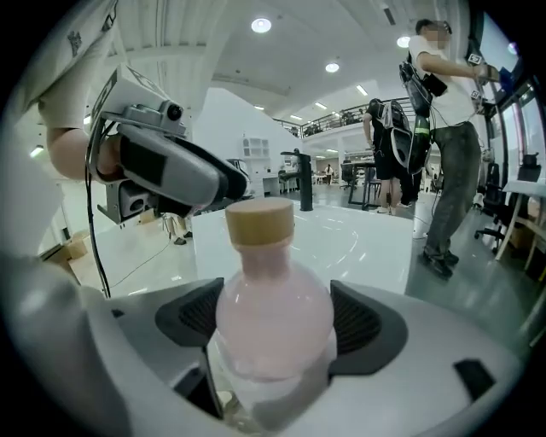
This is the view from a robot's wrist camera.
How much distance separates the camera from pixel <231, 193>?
0.3 feet.
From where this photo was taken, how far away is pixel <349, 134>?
15.8 feet.
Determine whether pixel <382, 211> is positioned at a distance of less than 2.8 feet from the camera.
No.
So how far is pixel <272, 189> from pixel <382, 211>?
11.6 feet.
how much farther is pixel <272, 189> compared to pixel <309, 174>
13.5 feet.
